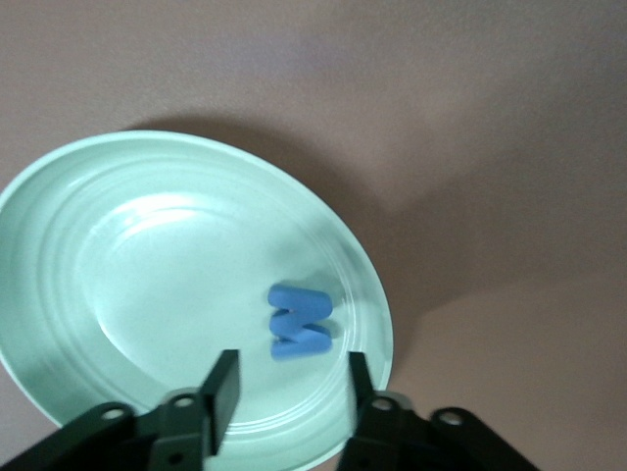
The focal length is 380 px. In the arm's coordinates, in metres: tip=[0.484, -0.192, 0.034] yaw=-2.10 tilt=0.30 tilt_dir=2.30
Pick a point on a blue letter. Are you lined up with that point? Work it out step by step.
Blue letter: at (301, 322)
Going straight down, the gripper lands at: (301, 341)
Gap right in the picture: about 0.001 m
Gap up in the picture: about 0.011 m
Picture right, in the arm's axes = (cos(yaw), sin(yaw)) = (cos(-2.10), sin(-2.10)) = (-0.505, -0.863)
Picture up, in the arm's axes = (-sin(yaw), cos(yaw)) = (0.863, -0.505)
Move = gap right * picture right + gap up * picture up = 0.001 * (-0.505, -0.863) + 0.011 * (0.863, -0.505) = (0.009, -0.006) m
New position = tip + move = (0.484, -0.192) + (0.009, -0.006) = (0.493, -0.198) m
Length of the move = sqrt(0.009^2 + (-0.006)^2) = 0.011 m
Lined up (within 0.02 m)? 0.011 < 0.02, so yes
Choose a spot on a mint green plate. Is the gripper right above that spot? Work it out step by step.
Mint green plate: at (148, 295)
Going straight down, the gripper lands at: (301, 341)
Gap right in the picture: about -0.081 m
Gap up in the picture: about 0.020 m
Picture right, in the arm's axes = (cos(yaw), sin(yaw)) = (cos(-2.10), sin(-2.10)) = (-0.505, -0.863)
Picture up, in the arm's axes = (-sin(yaw), cos(yaw)) = (0.863, -0.505)
Move = gap right * picture right + gap up * picture up = -0.081 * (-0.505, -0.863) + 0.020 * (0.863, -0.505) = (0.058, 0.060) m
New position = tip + move = (0.484, -0.192) + (0.058, 0.060) = (0.542, -0.132) m
Length of the move = sqrt(0.058^2 + 0.060^2) = 0.083 m
Lined up (within 0.02 m)? 0.083 >= 0.02, so no
